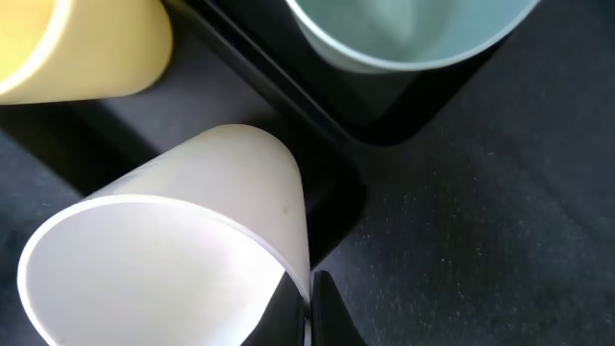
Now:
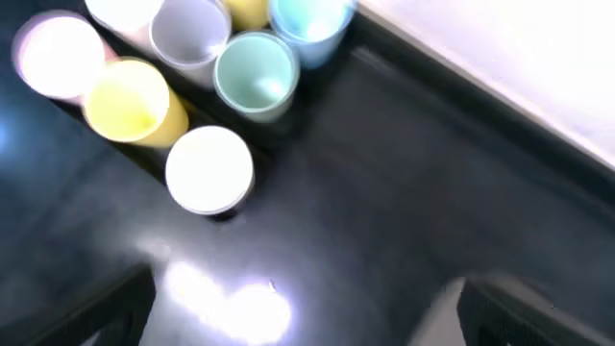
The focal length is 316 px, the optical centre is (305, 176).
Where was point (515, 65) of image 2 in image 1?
out of view
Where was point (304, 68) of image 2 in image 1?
out of view
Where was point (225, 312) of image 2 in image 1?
out of view
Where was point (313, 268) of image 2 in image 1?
out of view
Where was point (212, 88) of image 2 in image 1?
out of view
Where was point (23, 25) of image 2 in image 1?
out of view
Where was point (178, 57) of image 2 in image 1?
out of view
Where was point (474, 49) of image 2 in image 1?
out of view
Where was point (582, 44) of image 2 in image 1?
out of view
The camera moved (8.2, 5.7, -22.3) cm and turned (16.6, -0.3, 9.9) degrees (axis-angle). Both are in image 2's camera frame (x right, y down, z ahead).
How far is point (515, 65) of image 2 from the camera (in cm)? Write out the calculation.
Match in image 1: out of view, so can't triangulate
Depth ~ 31.7 cm
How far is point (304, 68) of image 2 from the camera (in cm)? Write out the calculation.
Match in image 1: out of view, so can't triangulate
Depth ~ 39.3 cm
